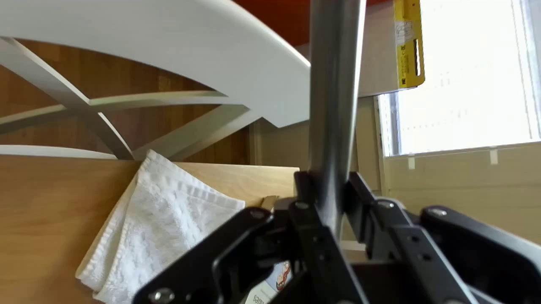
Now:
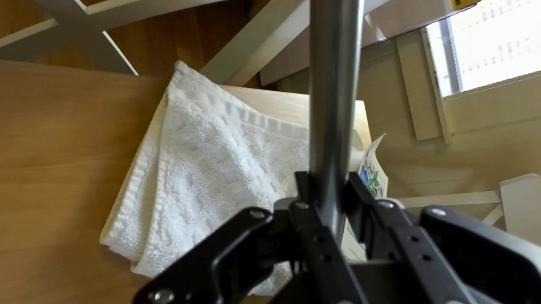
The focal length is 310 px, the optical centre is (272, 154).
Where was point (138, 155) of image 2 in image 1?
[110, 218]
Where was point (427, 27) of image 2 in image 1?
[379, 96]
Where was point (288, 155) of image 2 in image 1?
[220, 218]
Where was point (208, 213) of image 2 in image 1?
[152, 260]
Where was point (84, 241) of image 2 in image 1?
[65, 274]
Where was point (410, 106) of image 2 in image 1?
[358, 160]
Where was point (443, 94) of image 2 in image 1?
[385, 154]
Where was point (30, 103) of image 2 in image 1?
[45, 183]
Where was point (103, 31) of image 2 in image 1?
[99, 112]
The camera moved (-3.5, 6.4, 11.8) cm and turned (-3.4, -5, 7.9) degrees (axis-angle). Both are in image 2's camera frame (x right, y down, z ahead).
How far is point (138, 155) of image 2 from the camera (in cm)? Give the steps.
Same point in image 1: (110, 218)
Lens distortion: small
Corrected for the turn = (110, 218) rotated by (3.4, 5, -7.9) degrees = (153, 216)
Disparity in y = 216 - 155 = 61 px
Pixels from centre = 216 - 154 = 62 px
Depth = (focal length * move down - pixels from centre * move ahead) / disparity = (310 * 6.4 - 62 * 11.8) / 61 = (1984 - 731.6) / 61 = 1252.4 / 61 = 20.5 cm
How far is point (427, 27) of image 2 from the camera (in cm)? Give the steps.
Same point in image 1: (379, 96)
Lens distortion: small
Corrected for the turn = (379, 96) rotated by (3.4, 5, -7.9) degrees = (401, 58)
Disparity in y = 58 - 27 = 31 px
Pixels from centre = 58 - 154 = -96 px
Depth = (focal length * move down - pixels from centre * move ahead) / disparity = (310 * 6.4 - (-96) * 11.8) / 31 = (1984 - (-1132.8)) / 31 = 3116.8 / 31 = 100.5 cm
